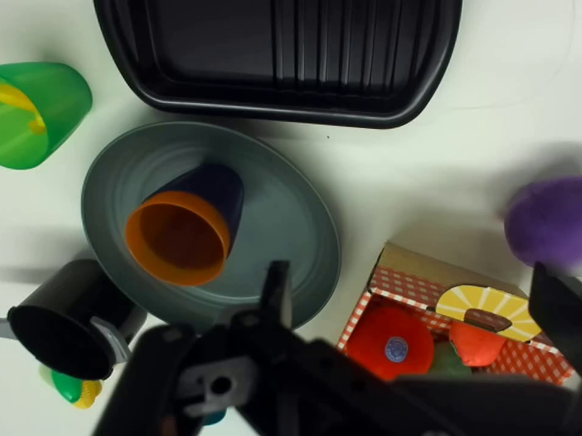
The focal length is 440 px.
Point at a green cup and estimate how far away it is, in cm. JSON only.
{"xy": [4, 106], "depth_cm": 36.5}
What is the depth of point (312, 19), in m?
0.329
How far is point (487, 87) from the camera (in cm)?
34.1
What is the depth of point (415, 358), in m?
0.405
